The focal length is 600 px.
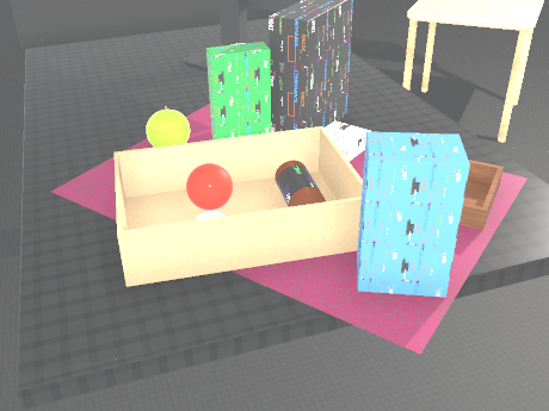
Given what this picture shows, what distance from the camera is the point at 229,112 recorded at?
0.93m

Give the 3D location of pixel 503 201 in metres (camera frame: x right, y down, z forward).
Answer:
(0.310, -0.005, 0.836)

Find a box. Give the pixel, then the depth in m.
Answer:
(409, 212), 0.619 m

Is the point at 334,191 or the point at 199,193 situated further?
the point at 334,191

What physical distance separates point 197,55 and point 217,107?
0.47 metres

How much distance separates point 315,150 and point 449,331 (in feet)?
2.66

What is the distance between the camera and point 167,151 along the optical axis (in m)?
0.82

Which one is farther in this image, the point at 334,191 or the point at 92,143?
the point at 92,143

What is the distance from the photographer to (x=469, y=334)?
1.49 meters

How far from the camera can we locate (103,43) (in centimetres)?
146.2

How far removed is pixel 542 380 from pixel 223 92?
38.80 inches

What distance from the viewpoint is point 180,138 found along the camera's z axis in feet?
3.09

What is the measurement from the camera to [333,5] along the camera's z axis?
0.93 meters

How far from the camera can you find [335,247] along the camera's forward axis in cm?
73.5

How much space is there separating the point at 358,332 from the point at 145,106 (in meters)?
0.77

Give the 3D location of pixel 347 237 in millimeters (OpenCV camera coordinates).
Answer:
(88, 39, 731)

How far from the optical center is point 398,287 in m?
0.67

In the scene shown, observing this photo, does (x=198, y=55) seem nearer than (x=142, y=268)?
No
